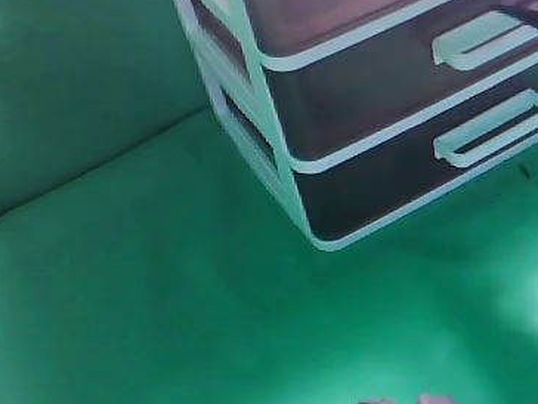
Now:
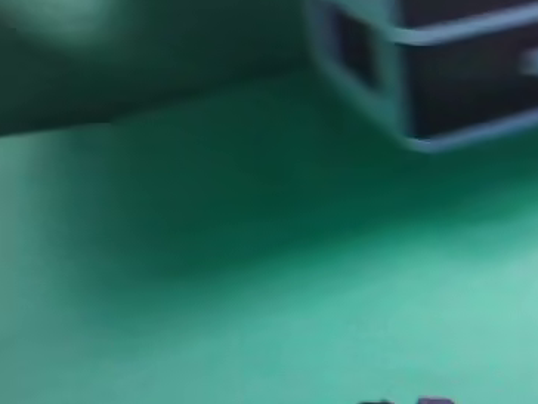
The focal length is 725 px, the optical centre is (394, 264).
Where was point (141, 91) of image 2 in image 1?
[24, 184]
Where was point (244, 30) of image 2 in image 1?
[123, 97]
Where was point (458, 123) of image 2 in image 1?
[366, 217]
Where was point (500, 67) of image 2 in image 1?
[402, 161]
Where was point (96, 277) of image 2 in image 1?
out of view
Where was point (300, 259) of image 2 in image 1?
out of view
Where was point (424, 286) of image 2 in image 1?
out of view
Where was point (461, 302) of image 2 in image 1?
out of view
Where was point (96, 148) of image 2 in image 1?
out of view
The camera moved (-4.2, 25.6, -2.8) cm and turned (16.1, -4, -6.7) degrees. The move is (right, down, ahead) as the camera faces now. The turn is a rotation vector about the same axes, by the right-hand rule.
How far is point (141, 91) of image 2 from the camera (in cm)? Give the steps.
Match in image 1: (24, 184)
Lens distortion: small
Without the rotation = (24, 184) rotated by (-16.1, 4, 6.7) degrees = (85, 349)
Shift in y = 349 - 91 = 258 px
Pixels from centre = 349 - 264 = 85 px
Depth = (focal length * move down - pixels from centre * move ahead) / shift = (725 * 25.6 - 85 * (-2.8)) / 258 = (18560 - (-238)) / 258 = 18798 / 258 = 72.9 cm
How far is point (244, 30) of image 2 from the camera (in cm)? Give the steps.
Match in image 1: (123, 97)
Lens distortion: small
Without the rotation = (123, 97) rotated by (-16.1, 4, 6.7) degrees = (195, 279)
Shift in y = 279 - 30 = 249 px
Pixels from centre = 279 - 264 = 15 px
Depth = (focal length * move down - pixels from centre * move ahead) / shift = (725 * 25.6 - 15 * (-2.8)) / 249 = (18560 - (-42)) / 249 = 18602 / 249 = 74.7 cm
